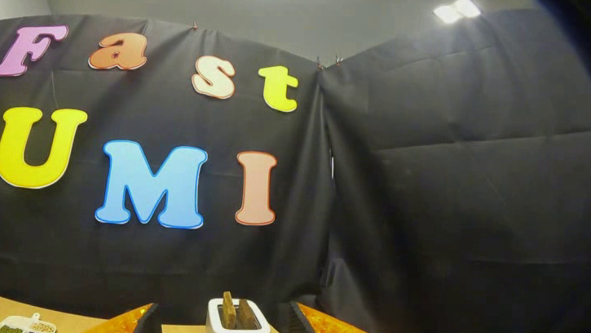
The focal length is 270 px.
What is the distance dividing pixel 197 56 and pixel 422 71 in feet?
3.103

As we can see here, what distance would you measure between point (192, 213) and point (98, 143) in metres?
0.442

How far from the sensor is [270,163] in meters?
1.059

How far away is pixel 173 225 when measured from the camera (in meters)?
0.781

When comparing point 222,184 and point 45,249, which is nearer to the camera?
point 45,249

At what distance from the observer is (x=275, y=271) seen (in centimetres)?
96.4

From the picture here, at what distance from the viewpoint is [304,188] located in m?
1.094

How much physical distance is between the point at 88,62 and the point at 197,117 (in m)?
0.552

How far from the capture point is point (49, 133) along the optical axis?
0.586 meters

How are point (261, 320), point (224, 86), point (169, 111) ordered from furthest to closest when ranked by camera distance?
point (224, 86)
point (169, 111)
point (261, 320)

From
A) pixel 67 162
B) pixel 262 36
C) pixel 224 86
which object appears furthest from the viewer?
pixel 262 36

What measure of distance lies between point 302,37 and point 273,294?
68.16 inches

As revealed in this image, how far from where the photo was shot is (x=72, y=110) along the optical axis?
645mm

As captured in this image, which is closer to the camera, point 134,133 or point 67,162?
point 67,162

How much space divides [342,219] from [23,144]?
1.248m

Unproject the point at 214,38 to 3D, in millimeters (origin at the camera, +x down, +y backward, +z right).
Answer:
(-733, -1112, -346)

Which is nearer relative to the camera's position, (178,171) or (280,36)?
(178,171)

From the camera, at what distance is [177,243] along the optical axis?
0.773m

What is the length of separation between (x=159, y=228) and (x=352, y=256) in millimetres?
712

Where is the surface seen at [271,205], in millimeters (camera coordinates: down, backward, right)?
(172, -1015, -91)

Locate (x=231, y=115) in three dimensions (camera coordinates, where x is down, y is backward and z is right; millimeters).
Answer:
(-240, -1027, -253)

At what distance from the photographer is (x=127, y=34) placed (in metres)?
0.853

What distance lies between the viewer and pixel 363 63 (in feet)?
3.799
